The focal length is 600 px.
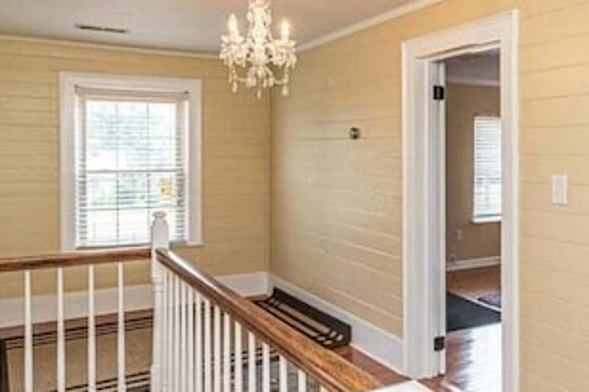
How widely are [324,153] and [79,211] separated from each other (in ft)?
7.36

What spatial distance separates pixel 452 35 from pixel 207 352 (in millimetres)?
2258

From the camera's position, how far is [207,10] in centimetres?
420

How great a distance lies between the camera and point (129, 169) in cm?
591

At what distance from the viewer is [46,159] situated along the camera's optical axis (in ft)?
18.6

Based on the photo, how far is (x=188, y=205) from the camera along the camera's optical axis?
6.06m

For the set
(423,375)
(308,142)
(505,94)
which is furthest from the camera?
(308,142)

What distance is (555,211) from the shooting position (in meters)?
2.74

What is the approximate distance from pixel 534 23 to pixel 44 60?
4.24 m

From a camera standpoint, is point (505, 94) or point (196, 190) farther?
point (196, 190)

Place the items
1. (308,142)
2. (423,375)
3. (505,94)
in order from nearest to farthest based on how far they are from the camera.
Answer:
1. (505,94)
2. (423,375)
3. (308,142)

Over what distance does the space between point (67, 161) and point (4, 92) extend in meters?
0.70

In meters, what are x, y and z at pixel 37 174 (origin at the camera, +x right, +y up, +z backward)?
(-2.10, 0.17, -5.64)

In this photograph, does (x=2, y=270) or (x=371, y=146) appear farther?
(x=371, y=146)

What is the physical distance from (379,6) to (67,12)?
2.12 meters

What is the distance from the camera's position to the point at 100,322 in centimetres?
552

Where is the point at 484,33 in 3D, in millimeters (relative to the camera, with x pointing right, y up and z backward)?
(1044, 894, -3194)

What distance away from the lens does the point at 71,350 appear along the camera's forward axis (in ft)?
15.9

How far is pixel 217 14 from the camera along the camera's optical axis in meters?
4.31

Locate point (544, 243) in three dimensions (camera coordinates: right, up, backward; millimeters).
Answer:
(1228, -236, -2805)

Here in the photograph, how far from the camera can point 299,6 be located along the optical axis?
13.3 feet

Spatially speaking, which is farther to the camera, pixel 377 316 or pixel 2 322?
pixel 2 322

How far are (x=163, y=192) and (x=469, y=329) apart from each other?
3101 mm
